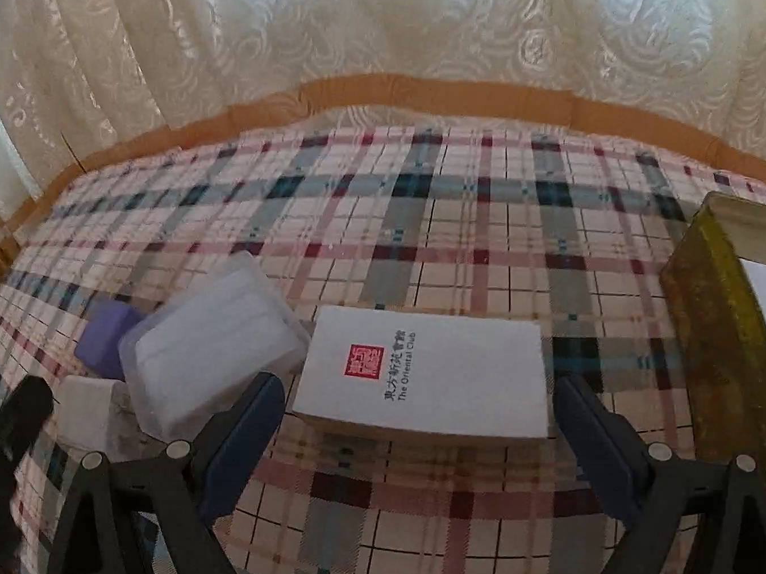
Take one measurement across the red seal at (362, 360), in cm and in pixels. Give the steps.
Real span ≈ 1.1 cm
Endpoints: (347, 358), (381, 364)
Span in pixels = sqrt((381 - 347)^2 + (364 - 358)^2) = 35 px
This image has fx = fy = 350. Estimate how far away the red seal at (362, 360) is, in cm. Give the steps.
Depth = focal length * real span / span in pixels = 350 * 1.1 / 35 = 11.0 cm
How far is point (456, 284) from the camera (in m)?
0.15
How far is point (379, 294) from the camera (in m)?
0.15
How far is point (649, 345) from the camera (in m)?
0.13
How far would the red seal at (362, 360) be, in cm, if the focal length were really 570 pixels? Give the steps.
Depth = focal length * real span / span in pixels = 570 * 1.1 / 35 = 17.9 cm
